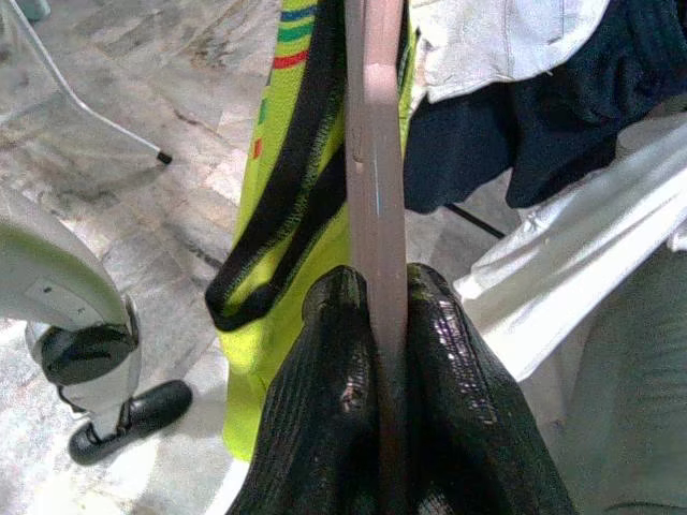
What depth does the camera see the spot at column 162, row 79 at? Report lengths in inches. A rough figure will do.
~45 in
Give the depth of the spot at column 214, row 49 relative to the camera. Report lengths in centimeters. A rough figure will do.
~125 cm
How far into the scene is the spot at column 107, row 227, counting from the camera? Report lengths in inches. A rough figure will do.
~35 in
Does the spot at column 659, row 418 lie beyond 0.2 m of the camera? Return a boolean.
True
